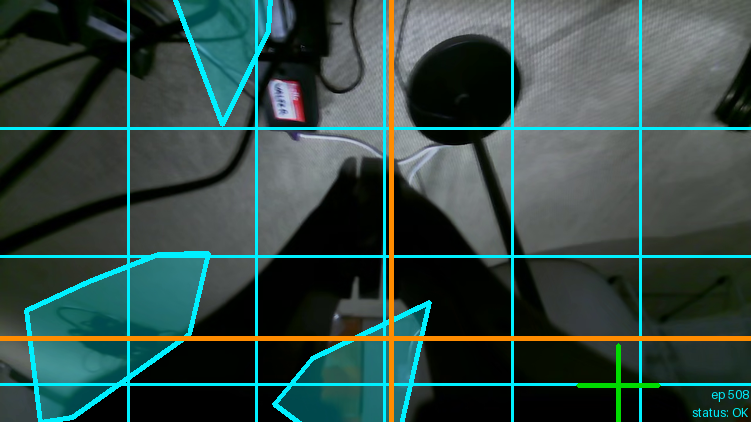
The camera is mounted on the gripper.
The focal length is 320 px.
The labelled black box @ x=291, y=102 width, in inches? 3.8 inches
